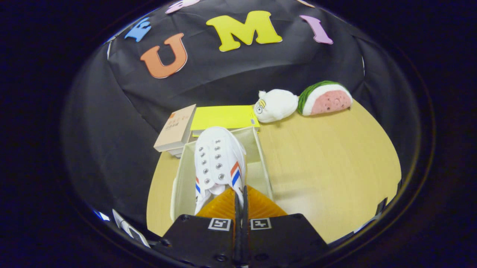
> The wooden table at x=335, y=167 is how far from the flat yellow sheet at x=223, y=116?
Somewhere around 464 mm.
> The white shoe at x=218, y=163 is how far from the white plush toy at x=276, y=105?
Somewhere around 365 mm.
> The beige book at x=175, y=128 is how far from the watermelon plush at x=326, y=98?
Somewhere around 624 mm.
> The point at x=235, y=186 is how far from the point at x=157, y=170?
Somewhere around 527 mm.
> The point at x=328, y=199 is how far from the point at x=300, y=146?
Somewhere around 236 mm.
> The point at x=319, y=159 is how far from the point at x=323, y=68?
Somewhere around 689 mm.
